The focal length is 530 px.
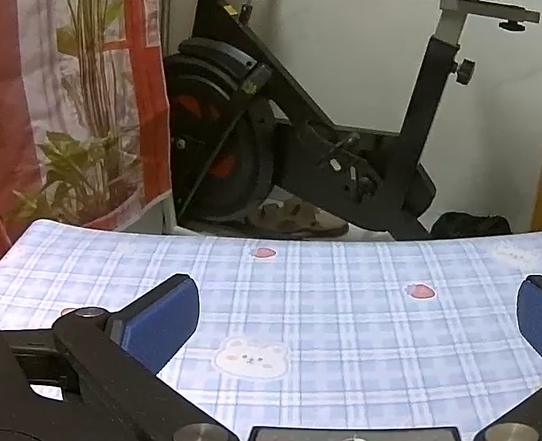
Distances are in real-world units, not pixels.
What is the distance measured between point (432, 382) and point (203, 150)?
1.039 m

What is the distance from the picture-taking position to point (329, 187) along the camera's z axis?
1255 millimetres

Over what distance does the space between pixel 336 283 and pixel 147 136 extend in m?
0.803

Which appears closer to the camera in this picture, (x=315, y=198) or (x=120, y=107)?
(x=120, y=107)

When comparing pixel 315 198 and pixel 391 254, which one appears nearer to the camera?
pixel 391 254

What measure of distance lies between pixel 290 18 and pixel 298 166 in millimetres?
446

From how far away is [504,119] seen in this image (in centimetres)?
124.7

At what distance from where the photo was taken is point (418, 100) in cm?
104.5

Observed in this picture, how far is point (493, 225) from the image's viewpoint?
1.311 meters

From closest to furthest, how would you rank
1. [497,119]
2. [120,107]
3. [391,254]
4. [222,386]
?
1. [222,386]
2. [391,254]
3. [120,107]
4. [497,119]

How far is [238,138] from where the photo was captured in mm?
1297

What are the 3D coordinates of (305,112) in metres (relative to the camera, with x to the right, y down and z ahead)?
(0.077, -0.242, 1.173)

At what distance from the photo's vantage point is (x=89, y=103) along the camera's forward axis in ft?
3.425

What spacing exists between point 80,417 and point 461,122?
1370 millimetres

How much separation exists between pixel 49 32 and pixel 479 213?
1169 millimetres

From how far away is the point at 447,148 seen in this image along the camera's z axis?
135.0cm

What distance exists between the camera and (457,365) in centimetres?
42.3

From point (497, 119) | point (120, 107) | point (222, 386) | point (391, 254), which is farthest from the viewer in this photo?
point (497, 119)

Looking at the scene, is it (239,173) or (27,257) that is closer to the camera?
(27,257)

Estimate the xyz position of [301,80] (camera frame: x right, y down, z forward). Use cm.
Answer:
(8.3, -39.5, 146.6)

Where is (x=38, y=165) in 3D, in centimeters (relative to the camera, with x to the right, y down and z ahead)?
(-46.2, -9.6, 97.1)

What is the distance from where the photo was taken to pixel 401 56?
1300 millimetres

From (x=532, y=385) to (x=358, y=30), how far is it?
1135 millimetres
